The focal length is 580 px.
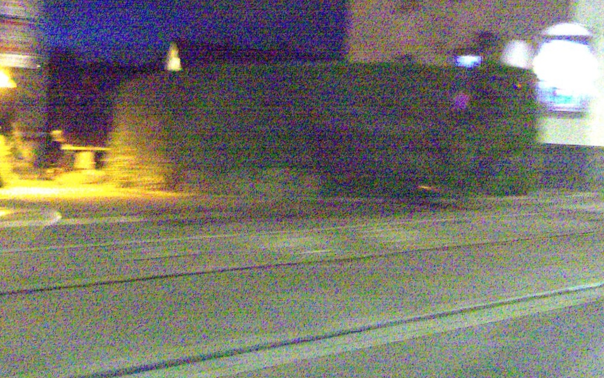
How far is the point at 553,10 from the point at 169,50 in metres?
36.9

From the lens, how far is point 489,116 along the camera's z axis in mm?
12135

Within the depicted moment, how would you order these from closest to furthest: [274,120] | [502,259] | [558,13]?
[502,259], [274,120], [558,13]

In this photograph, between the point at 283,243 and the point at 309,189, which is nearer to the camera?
the point at 283,243

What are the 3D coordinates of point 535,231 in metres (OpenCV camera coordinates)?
(3.49, 0.59, 8.82)

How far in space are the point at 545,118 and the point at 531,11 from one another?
2.61 metres

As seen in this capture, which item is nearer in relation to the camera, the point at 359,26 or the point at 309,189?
the point at 309,189

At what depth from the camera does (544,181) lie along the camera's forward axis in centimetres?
1472

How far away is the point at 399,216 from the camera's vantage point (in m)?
9.33

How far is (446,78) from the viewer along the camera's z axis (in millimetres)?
11573

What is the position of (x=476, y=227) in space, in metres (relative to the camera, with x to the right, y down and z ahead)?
(2.57, 0.54, 8.73)

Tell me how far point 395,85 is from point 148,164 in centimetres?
809

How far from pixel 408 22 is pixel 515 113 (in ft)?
23.1

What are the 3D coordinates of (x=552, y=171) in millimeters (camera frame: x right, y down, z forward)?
(6268, -422, 14650)

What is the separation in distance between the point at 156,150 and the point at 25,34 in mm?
5669

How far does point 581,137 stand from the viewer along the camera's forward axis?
14496 millimetres

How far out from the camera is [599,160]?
14.8 m

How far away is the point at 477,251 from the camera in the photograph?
7310mm

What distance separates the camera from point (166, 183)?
621 inches

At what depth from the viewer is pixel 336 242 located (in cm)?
719

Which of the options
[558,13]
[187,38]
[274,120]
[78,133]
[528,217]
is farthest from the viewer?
[187,38]

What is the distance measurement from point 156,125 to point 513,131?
9.01 m

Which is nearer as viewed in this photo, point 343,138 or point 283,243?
point 283,243
